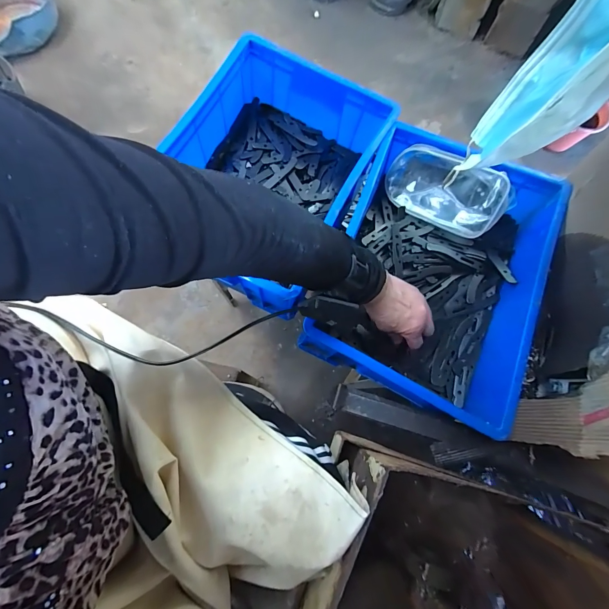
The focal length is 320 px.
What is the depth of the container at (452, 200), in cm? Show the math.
Endpoints: (387, 170), (504, 213)
Physical size: about 21.8 cm
Size in pixels = sqrt((504 - 387)^2 + (213 - 170)^2) = 125 px
Distance from the camera = focal length * physical size / size in pixels = 320 * 21.8 / 125 = 55.8 cm
